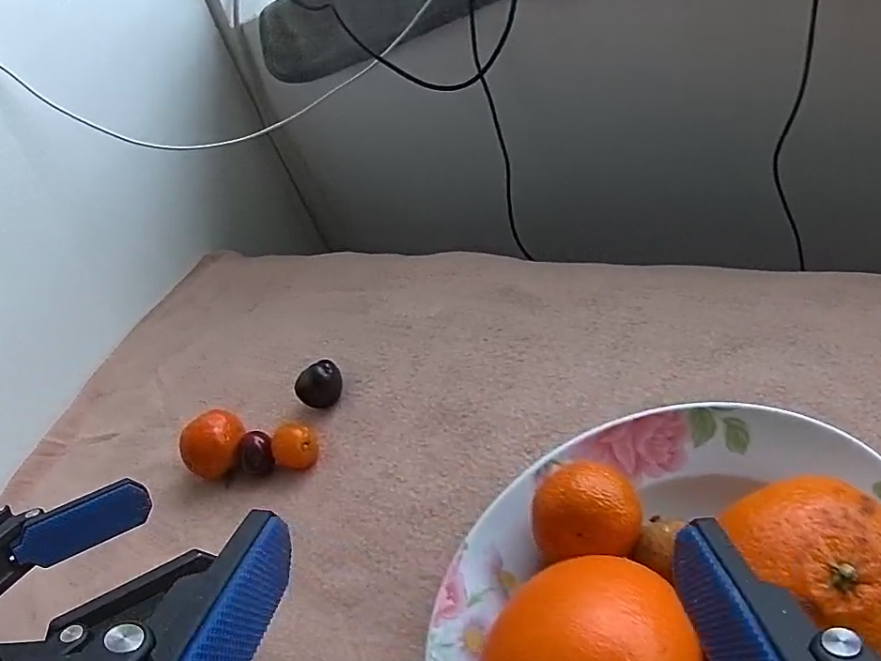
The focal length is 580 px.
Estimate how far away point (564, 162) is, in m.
0.444
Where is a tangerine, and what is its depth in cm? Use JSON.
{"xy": [821, 564], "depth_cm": 12.7}
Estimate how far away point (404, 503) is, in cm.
26.2
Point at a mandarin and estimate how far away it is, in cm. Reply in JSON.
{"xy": [585, 512], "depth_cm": 17.8}
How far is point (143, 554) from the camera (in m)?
0.279
